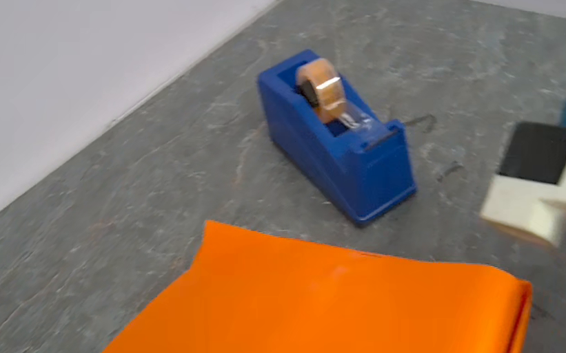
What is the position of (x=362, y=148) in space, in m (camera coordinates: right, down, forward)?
(0.058, -0.017, 0.334)

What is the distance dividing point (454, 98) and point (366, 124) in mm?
157

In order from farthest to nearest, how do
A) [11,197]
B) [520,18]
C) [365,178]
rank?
[520,18]
[11,197]
[365,178]

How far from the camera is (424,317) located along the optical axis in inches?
7.89

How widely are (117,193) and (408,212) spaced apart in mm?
277

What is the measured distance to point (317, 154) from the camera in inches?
15.05

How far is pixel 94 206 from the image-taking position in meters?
0.462

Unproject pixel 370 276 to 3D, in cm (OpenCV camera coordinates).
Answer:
(4.6, 4.8, 23.0)

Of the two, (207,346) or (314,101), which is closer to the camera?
(207,346)

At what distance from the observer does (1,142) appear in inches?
19.67

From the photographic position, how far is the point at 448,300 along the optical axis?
20.0cm

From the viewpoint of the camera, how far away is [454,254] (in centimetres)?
33.3

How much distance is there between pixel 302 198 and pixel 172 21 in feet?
1.021

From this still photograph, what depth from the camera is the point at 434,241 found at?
34.5 centimetres

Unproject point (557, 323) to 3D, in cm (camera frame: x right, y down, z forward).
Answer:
(18.0, 8.8, 27.7)

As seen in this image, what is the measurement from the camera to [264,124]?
497 mm

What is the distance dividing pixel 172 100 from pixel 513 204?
0.445 m

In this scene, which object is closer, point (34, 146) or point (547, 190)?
point (547, 190)

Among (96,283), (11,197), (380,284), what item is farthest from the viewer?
(11,197)

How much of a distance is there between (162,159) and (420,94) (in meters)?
0.267

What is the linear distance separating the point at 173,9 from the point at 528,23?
41.1 cm

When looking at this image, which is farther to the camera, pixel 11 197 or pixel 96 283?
pixel 11 197

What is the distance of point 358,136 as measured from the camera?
34.9 cm
